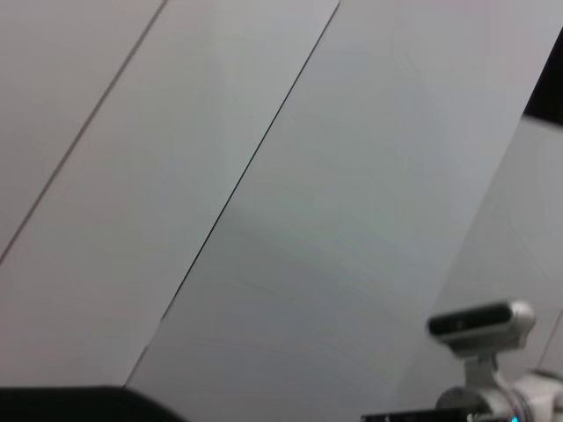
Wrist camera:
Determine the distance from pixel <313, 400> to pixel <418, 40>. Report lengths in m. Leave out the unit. 0.674
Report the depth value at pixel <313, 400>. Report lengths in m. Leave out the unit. 0.838
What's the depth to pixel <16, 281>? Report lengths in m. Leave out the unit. 0.559
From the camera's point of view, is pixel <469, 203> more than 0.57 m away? Yep
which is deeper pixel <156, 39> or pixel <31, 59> pixel <156, 39>
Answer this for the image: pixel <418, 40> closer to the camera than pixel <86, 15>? Nope
